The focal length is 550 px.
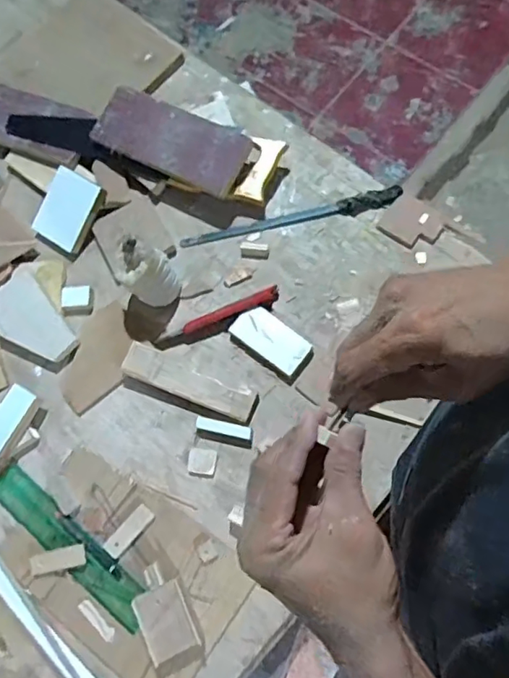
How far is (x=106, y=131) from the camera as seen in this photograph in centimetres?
75.1

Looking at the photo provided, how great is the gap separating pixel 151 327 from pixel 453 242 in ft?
1.386

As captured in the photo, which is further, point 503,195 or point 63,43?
point 503,195

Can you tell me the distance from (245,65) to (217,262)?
101.9cm

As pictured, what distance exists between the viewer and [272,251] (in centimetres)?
75.0

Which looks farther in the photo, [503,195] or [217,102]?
[503,195]

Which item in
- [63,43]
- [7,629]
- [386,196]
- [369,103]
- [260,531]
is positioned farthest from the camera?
[369,103]

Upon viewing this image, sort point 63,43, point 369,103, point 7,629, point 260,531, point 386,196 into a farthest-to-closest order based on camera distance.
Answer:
point 369,103 → point 63,43 → point 386,196 → point 7,629 → point 260,531

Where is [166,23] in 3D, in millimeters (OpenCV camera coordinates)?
(-261, -939, 1602)

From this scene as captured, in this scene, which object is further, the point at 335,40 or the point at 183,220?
the point at 335,40

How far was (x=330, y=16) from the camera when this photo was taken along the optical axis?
1536 millimetres

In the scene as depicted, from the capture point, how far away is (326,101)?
1.464 metres

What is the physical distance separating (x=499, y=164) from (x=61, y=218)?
48.24 inches

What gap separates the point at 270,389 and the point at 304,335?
0.281ft

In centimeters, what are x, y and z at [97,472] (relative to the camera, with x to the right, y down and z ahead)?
(-19.7, 16.8, 68.6)

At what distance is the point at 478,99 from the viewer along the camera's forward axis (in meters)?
1.476

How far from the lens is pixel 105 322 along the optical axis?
0.740 metres

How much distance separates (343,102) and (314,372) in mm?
1002

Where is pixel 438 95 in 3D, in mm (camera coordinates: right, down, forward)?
(493, -653, 1457)

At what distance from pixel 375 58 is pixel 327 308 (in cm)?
108.6

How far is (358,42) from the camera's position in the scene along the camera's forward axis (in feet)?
4.892

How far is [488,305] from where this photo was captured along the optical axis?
0.289 m

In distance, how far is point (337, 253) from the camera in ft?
2.449
